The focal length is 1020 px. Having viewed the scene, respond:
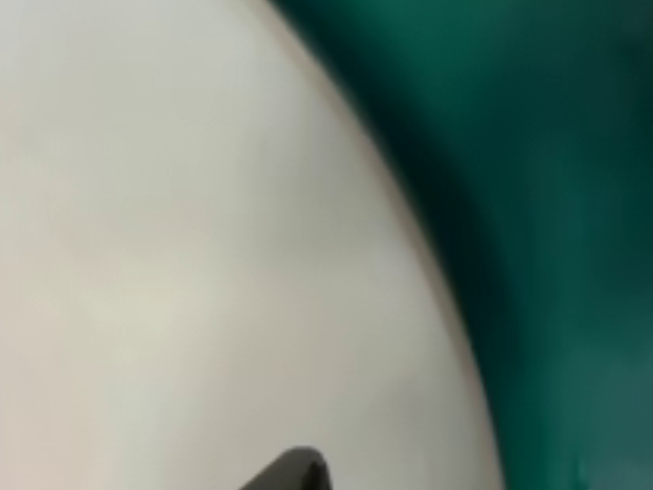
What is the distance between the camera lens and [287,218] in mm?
133

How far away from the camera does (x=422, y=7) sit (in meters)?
0.119

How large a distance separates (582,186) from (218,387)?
5.7 cm

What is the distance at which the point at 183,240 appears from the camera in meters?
0.140

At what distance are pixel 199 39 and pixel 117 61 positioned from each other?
0.040ft

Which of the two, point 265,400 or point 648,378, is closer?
point 648,378

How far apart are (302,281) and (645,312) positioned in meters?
0.043

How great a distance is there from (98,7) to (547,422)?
77 millimetres

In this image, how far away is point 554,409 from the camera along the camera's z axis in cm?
12.9

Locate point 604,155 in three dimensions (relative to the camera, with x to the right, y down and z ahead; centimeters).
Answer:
(3.2, -1.0, 11.6)

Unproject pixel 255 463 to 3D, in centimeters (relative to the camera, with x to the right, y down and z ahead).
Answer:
(-0.9, 2.9, 14.7)

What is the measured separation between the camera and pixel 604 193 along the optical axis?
0.117 m

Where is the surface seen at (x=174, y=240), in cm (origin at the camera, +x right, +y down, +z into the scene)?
(-1.9, -0.1, 14.1)

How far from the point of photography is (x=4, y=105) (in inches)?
5.70

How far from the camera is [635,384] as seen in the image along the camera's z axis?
0.123 meters

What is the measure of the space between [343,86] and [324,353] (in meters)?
0.035

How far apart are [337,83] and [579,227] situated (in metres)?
0.034

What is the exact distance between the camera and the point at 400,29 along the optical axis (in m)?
0.121

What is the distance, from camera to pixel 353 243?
130 mm
